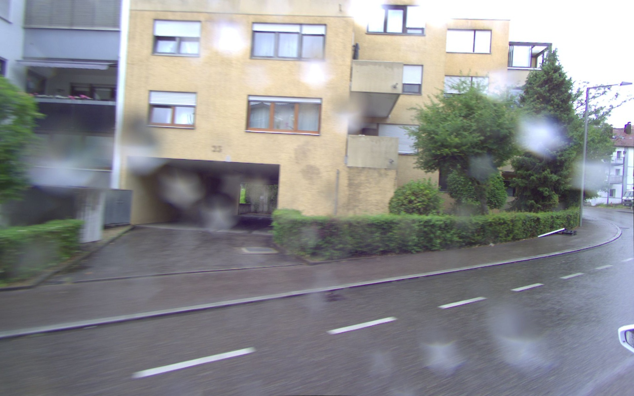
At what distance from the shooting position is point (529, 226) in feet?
44.6

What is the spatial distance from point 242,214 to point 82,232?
17.1 m

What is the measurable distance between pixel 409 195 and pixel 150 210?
11611 mm

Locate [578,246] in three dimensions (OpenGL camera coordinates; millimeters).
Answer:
(8920, -1512, -11205)

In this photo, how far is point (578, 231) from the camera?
51.8 ft

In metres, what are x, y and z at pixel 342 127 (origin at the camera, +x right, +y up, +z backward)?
(0.89, 2.71, -12.52)

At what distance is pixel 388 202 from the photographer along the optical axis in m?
11.2

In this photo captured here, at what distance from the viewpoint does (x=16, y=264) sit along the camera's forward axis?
5.30 metres

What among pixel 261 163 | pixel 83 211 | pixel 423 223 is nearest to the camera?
pixel 83 211

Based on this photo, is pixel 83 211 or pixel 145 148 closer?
pixel 83 211

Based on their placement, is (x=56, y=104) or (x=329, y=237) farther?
(x=56, y=104)

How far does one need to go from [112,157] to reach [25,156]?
7195mm

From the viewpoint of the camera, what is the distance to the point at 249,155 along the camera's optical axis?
12696mm

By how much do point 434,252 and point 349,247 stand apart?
2754 millimetres

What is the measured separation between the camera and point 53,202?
7.43 metres

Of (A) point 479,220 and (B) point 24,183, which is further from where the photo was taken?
(A) point 479,220

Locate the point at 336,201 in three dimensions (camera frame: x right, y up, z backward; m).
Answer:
(0.65, -0.03, -12.51)

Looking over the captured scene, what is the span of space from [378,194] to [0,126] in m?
10.4

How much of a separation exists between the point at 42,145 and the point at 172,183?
35.8 ft

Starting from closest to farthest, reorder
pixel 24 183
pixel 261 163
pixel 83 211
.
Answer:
pixel 24 183 < pixel 83 211 < pixel 261 163

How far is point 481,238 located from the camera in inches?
448

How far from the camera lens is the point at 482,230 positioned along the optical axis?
11.1 m

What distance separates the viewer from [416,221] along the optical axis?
9.20 m
